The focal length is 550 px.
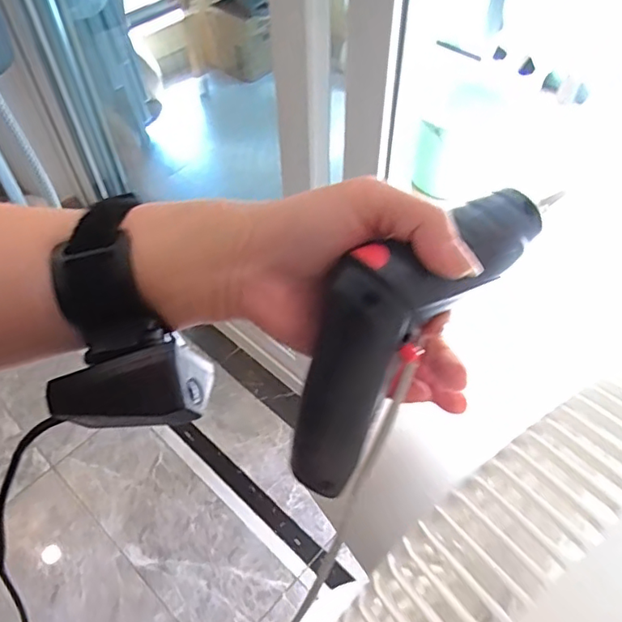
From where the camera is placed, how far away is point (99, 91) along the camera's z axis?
1886mm

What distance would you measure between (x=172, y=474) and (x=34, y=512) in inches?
12.38

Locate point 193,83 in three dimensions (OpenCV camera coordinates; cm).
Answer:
(-49.7, -96.1, 233.6)

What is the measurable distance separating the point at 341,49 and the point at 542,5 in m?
1.585

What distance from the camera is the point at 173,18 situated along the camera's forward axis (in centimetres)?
229.8

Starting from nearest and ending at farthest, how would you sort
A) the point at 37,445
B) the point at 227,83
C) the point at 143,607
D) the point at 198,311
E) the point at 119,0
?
the point at 198,311
the point at 143,607
the point at 37,445
the point at 119,0
the point at 227,83

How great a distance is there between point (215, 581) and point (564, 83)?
201.8 cm

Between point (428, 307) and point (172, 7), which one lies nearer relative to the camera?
point (428, 307)

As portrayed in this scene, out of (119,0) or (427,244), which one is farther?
(119,0)

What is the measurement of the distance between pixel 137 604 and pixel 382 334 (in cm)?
112.8

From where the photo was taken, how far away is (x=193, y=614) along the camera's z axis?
3.645 ft

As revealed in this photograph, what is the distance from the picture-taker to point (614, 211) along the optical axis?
2107mm

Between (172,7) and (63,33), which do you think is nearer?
(63,33)

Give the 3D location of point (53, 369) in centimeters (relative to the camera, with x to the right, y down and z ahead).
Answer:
(-66.9, 15.3, 144.0)

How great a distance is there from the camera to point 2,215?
0.251m

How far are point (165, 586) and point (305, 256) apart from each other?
1129mm

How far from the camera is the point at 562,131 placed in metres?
2.110

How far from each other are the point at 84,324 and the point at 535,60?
2192 millimetres

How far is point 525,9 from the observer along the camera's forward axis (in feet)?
6.504

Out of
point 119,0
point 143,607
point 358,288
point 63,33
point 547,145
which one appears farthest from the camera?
point 547,145

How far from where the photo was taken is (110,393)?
0.247 metres

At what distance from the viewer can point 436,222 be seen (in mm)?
221

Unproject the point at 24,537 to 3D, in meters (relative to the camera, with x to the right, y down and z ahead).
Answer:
(-0.625, 0.494, 1.210)
